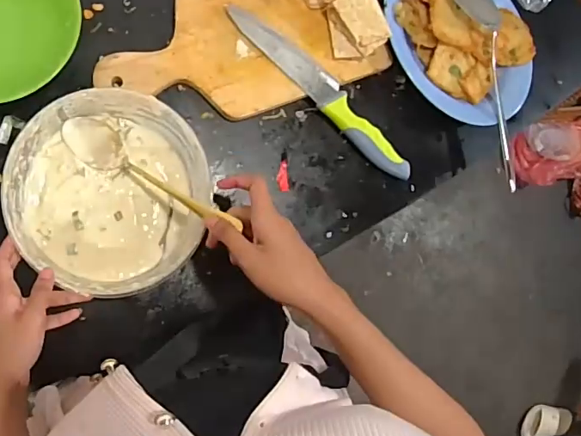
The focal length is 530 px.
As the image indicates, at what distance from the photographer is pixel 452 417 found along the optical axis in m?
0.39

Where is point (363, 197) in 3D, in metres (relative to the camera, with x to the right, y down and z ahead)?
(0.081, -0.022, 0.582)

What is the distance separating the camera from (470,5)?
587mm

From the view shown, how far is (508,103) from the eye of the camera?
0.62m

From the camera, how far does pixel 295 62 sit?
0.54 meters

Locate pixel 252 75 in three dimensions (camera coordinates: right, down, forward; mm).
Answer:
(-36, -145, 529)

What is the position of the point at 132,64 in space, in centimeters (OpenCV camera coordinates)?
(-15.5, -15.5, 50.1)

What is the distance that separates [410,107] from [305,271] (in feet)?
0.94

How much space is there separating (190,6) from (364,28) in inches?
7.48

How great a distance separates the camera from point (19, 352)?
0.36 metres

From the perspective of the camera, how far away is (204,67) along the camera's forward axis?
0.52m

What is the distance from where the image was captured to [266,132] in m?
0.55

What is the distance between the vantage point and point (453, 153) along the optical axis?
619 mm

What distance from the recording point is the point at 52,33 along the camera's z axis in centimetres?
44.9
